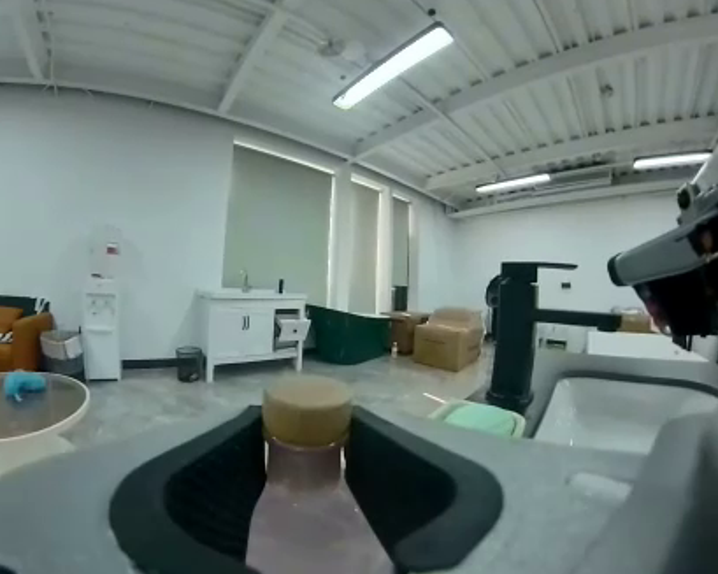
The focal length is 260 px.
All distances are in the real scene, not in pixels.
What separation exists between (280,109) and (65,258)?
2.75 metres

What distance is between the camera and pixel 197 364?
2.01 metres

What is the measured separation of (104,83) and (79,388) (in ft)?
9.13

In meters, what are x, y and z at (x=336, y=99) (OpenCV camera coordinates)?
(-0.150, -1.721, 2.117)

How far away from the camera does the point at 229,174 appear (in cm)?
256.0

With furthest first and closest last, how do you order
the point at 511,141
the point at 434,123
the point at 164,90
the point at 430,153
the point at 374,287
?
the point at 374,287
the point at 430,153
the point at 511,141
the point at 434,123
the point at 164,90

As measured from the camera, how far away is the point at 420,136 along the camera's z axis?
3.32 metres

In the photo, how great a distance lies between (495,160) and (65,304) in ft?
18.51

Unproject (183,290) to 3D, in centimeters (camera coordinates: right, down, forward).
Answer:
(-172.7, 4.5, 226.0)

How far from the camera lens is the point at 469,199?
5570 millimetres

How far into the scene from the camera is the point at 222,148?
247.6 cm

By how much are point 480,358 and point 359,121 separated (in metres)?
3.53

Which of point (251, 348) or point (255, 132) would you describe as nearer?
point (251, 348)

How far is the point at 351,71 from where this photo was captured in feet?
6.86

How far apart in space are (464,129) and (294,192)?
2347 mm

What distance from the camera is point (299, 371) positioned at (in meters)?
2.63

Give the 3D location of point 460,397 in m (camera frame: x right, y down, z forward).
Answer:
(0.928, 0.978, 2.280)

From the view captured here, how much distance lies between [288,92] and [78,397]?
3.04 metres

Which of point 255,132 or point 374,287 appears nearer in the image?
point 255,132

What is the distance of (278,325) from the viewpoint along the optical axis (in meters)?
2.48

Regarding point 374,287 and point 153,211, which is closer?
point 153,211

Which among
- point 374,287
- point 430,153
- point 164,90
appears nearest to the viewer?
point 164,90

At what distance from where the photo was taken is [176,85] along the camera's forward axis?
1864 mm
